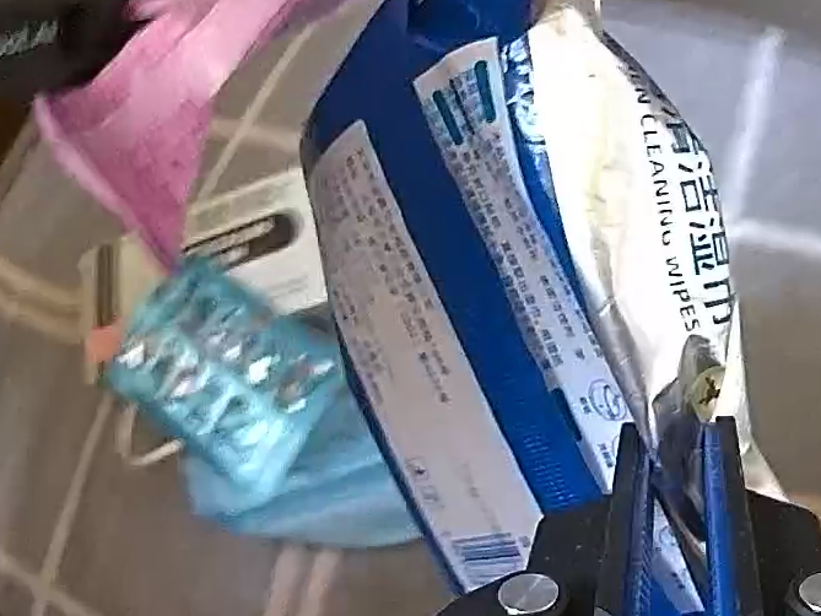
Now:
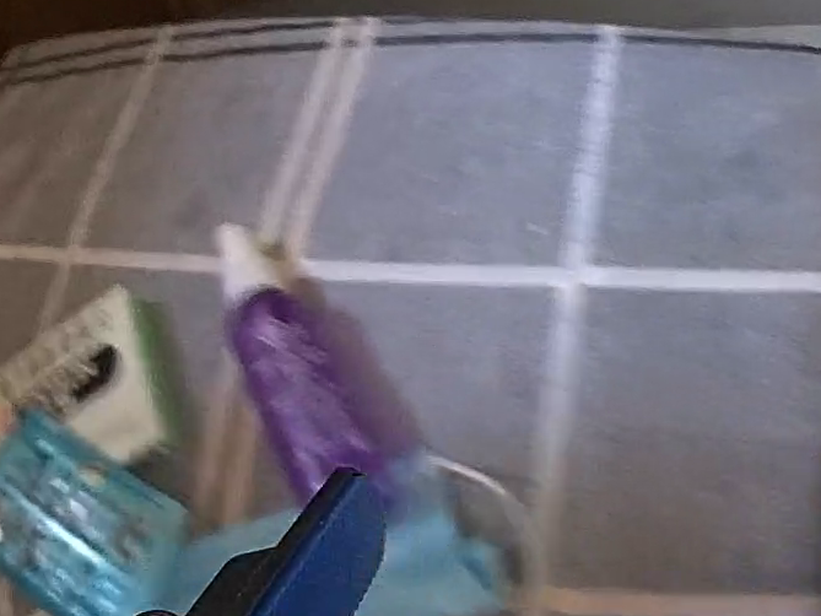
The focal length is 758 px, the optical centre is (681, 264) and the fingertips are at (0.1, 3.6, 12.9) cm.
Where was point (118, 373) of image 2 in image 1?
[290, 237]
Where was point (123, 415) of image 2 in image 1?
[293, 273]
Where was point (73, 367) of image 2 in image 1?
[247, 226]
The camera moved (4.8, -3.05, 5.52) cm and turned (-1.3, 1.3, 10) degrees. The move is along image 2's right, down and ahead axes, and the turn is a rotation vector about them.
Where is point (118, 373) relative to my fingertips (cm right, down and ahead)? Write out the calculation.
Same point in image 1: (290, 237)
Lens distortion: too large to triangulate
Depth ≈ 22.9 cm
Right of the camera ≈ -21.6 cm
Down from the camera ≈ 4.2 cm
Offset = (right, down, depth) - fingertips = (-21.6, 4.2, 22.9) - (0.1, 3.6, 12.9) = (-21.7, 0.6, 10.0) cm
Between the fingers? no
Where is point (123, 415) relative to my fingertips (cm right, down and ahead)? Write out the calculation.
Same point in image 1: (293, 273)
Lens distortion: too large to triangulate
Depth ≈ 22.2 cm
Right of the camera ≈ -20.8 cm
Down from the camera ≈ 5.6 cm
Offset = (right, down, depth) - fingertips = (-20.8, 5.6, 22.2) - (0.1, 3.6, 12.9) = (-20.9, 2.0, 9.3) cm
Between the fingers? no
